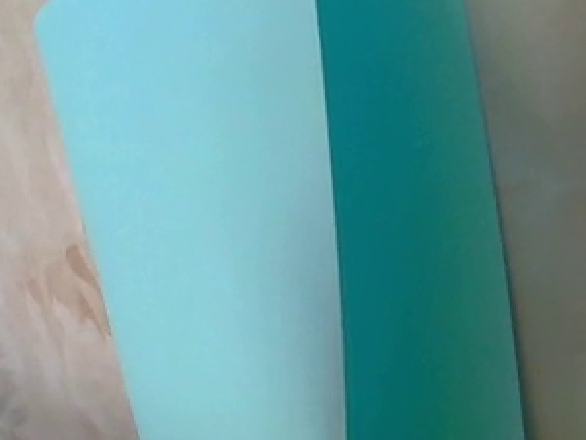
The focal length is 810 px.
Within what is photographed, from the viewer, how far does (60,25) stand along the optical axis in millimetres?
143

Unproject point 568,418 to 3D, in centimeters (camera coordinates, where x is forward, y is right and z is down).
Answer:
(7.2, 2.5, 1.8)

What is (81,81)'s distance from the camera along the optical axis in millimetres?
140

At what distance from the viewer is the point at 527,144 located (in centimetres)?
7.0

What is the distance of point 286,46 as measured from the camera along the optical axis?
0.088m

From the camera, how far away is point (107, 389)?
177mm

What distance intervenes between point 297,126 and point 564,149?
0.105 ft

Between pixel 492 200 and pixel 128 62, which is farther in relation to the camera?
pixel 128 62

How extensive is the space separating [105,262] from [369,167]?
8.2cm

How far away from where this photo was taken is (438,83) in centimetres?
7.4

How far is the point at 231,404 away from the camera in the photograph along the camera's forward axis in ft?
0.395

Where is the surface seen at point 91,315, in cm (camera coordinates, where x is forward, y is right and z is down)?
(17.3, -4.3, 2.1)

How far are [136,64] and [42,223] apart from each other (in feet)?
0.245

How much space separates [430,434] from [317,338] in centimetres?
2.0

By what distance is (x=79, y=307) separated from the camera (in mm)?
178

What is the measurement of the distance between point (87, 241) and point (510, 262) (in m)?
0.107

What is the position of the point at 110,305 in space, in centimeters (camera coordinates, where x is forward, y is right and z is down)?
(15.6, -3.5, 1.7)

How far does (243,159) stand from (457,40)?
0.037 m

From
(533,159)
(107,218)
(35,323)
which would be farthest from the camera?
(35,323)

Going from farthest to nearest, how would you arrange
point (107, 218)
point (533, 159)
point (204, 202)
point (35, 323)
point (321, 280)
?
point (35, 323) → point (107, 218) → point (204, 202) → point (321, 280) → point (533, 159)

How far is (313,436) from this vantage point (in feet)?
0.334

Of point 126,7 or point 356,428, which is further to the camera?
point 126,7
